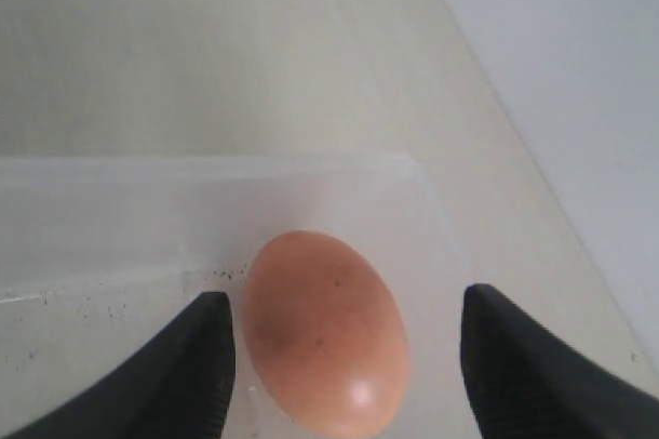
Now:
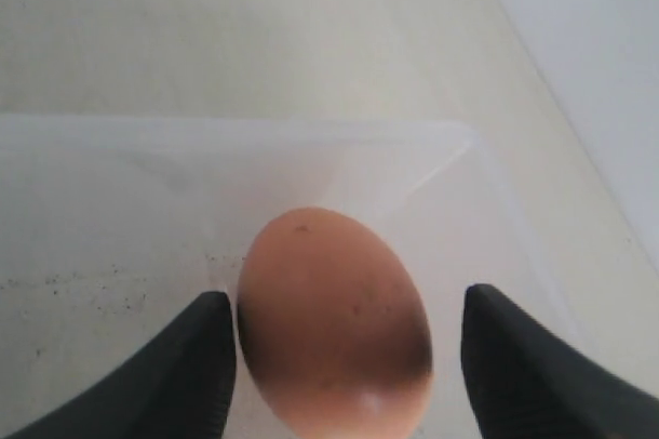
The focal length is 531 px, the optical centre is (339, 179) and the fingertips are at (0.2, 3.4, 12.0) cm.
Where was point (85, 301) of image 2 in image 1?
[72, 310]
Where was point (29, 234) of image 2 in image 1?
[24, 251]
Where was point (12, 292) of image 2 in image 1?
[8, 302]
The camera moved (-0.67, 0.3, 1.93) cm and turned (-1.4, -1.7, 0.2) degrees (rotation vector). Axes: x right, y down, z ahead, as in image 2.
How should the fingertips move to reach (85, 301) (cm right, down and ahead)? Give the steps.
Same point in image 1: (72, 310)
Lens distortion: small
Corrected for the turn = (72, 310) rotated by (1.4, 1.7, -0.2) degrees = (93, 295)
Shift in x = 93 - 85 = 8 px, too small to triangulate
Depth by eye ≈ 12.4 cm
Right of the camera = (x - centre x) * depth / focal length = (85 - 339) * 12.4 / 531 = -5.9 cm
Down from the camera = (y - centre y) * depth / focal length = (301 - 179) * 12.4 / 531 = 2.8 cm
From the fingertips = (right, down, depth) - fingertips = (-5.9, 2.8, 12.4) - (0.2, 3.4, 12.0) = (-6.1, -0.6, 0.4) cm
Is that point where the fingertips would close? no
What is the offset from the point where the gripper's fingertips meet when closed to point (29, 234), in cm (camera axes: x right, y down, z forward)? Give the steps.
Same point in image 1: (24, 251)
Lens distortion: small
Corrected for the turn = (24, 251) rotated by (1.4, 1.7, -0.2) degrees = (46, 238)
Shift in x = 46 - 29 = 17 px
Pixels from centre = 46 - 339 = -293 px
Depth = (focal length * move right - pixels from centre * move ahead) / shift = (531 * (-0.67) - (-293) * 1.93) / 17 = (-355.77 - (-565.49)) / 17 = 209.72 / 17 = 12.3 cm
Right of the camera = (x - centre x) * depth / focal length = (29 - 339) * 12.3 / 531 = -7.2 cm
Down from the camera = (y - centre y) * depth / focal length = (234 - 179) * 12.3 / 531 = 1.3 cm
From the fingertips = (right, down, depth) - fingertips = (-7.2, 1.3, 12.3) - (0.2, 3.4, 12.0) = (-7.4, -2.1, 0.3) cm
Is that point where the fingertips would close? no
